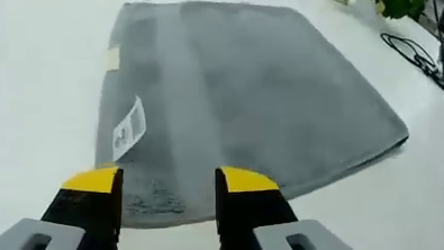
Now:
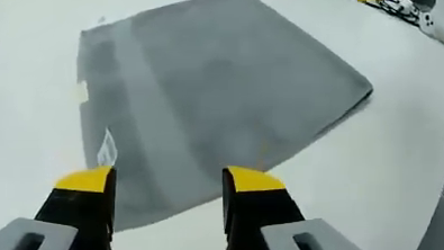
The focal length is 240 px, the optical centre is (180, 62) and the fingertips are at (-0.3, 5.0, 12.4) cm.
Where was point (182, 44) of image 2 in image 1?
[229, 42]
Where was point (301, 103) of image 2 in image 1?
[342, 132]
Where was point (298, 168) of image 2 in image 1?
[330, 197]
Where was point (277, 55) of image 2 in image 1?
[322, 79]
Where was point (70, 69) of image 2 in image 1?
[103, 36]
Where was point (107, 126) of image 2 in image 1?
[138, 96]
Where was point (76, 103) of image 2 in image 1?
[104, 69]
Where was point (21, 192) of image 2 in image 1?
[22, 155]
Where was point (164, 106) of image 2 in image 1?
[202, 98]
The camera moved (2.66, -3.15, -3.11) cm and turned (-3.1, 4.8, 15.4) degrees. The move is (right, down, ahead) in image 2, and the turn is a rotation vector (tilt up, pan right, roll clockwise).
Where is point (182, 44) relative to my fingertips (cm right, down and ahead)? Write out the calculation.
In image 1: (229, 42)
Lens distortion: small
Without the rotation = (229, 42) rotated by (3.1, -4.8, -15.4) degrees = (200, 20)
Parallax in y = 20 − 44 = -24 px
Pixels from centre = 20 − 62 = -42 px
Depth = (focal length × move down − pixels from centre × move ahead) ÷ parallax = (240 × (-3.15) − (-42) × (-3.11)) ÷ (-24) = (-756 − 130.62) ÷ (-24) = -886.62 ÷ (-24) = 36.9 cm
Right of the camera = (x − centre x) × depth ÷ focal length = (182 − 180) × 36.9 ÷ 240 = 0.3 cm
Down from the camera = (y − centre y) × depth ÷ focal length = (44 − 62) × 36.9 ÷ 240 = -2.8 cm
Offset = (right, down, depth) − fingertips = (0.3, -2.8, 36.9) − (-0.3, 5.0, 12.4) = (0.6, -7.8, 24.5) cm
If I closed now, would that point be between the fingertips? no
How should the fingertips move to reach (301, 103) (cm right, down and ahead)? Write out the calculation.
In image 1: (342, 132)
Lens distortion: noticeable, but triangulation still works here
Without the rotation = (342, 132) rotated by (3.1, -4.8, -15.4) degrees = (323, 75)
Parallax in y = 75 − 103 = -28 px
Pixels from centre = 75 − 62 = 13 px
Depth = (focal length × move down − pixels from centre × move ahead) ÷ parallax = (240 × (-3.15) − 13 × (-3.11)) ÷ (-28) = (-756 − (-40.43)) ÷ (-28) = -715.57 ÷ (-28) = 25.6 cm
Right of the camera ≈ 14.5 cm
Down from the camera ≈ 4.8 cm
Offset = (right, down, depth) − fingertips = (14.5, 4.8, 25.6) − (-0.3, 5.0, 12.4) = (14.8, -0.2, 13.2) cm
If I closed now, would that point be between the fingertips? no
